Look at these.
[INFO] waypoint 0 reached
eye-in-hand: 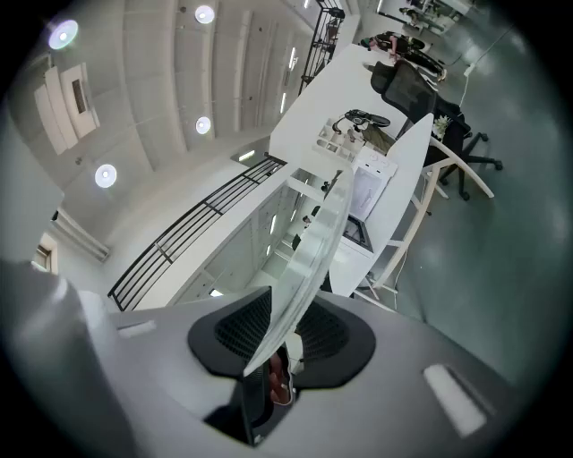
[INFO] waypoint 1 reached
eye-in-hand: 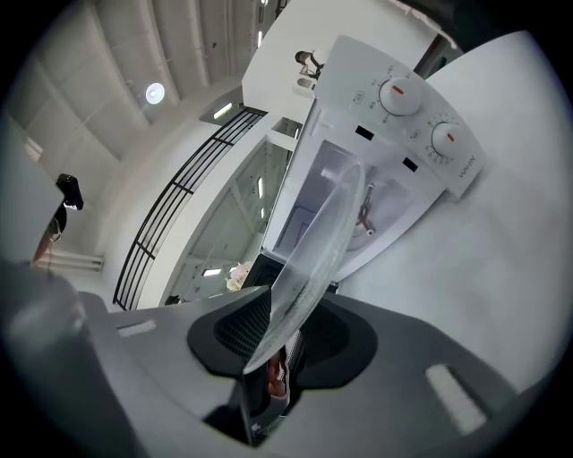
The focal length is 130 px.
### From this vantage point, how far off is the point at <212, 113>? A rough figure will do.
10 feet

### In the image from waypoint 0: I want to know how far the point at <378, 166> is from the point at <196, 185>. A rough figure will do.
13 feet

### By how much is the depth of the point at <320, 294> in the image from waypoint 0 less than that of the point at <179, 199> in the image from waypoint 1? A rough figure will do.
7 feet

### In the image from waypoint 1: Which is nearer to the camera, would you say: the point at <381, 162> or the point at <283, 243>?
The point at <381, 162>

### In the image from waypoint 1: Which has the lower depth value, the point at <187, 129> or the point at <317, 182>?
The point at <317, 182>

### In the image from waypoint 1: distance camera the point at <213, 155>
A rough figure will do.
9 feet

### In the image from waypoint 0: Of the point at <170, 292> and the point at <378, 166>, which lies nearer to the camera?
The point at <378, 166>

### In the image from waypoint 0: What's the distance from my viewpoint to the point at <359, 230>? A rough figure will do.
2 feet

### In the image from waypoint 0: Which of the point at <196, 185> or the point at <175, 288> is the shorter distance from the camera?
The point at <175, 288>

